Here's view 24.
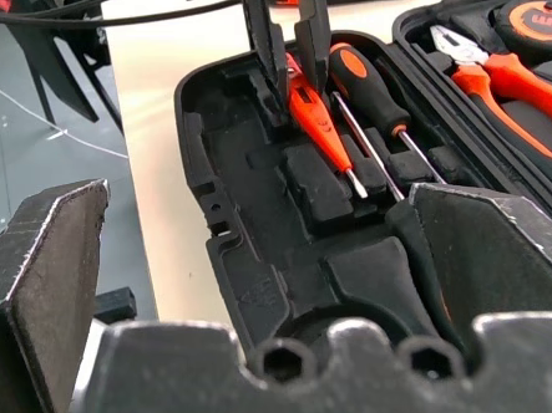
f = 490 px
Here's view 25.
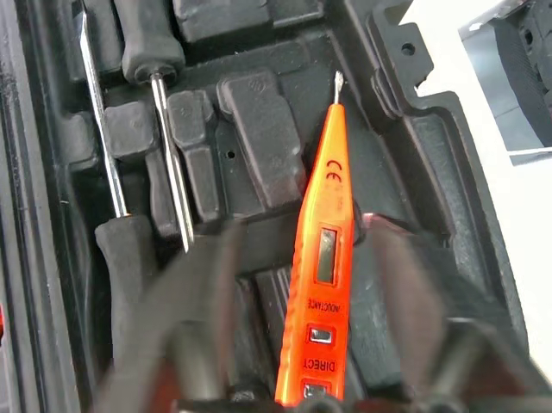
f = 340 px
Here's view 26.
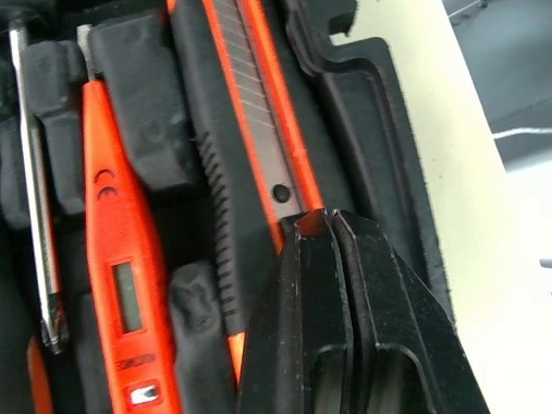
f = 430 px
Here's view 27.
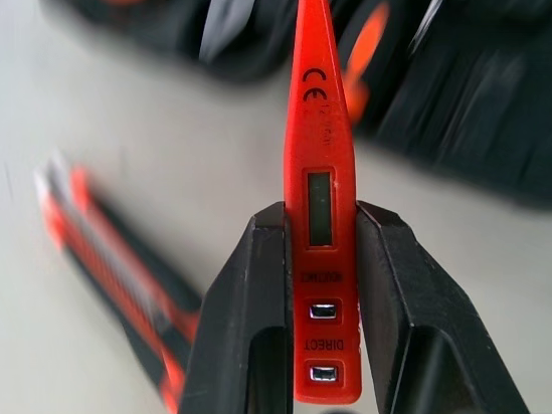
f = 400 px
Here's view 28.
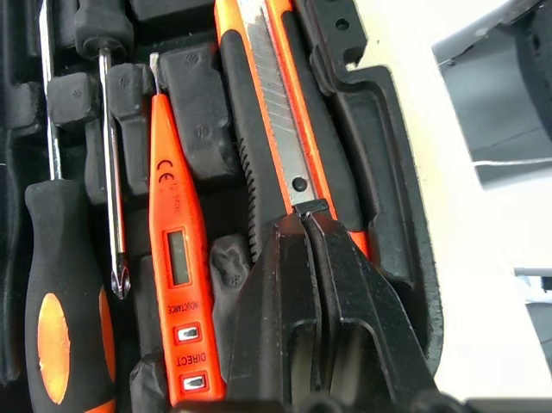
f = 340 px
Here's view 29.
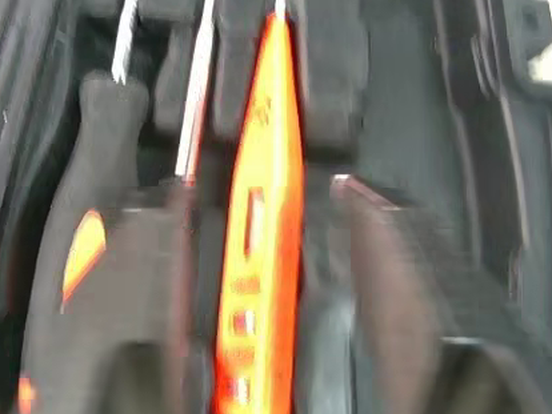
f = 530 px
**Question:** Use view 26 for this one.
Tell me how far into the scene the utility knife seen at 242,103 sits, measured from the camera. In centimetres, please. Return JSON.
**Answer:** {"result_cm": 10.9}

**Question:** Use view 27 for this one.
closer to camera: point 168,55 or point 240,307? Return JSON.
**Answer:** {"result": "point 240,307"}

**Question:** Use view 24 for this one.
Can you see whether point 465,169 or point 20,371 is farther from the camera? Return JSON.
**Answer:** {"result": "point 465,169"}

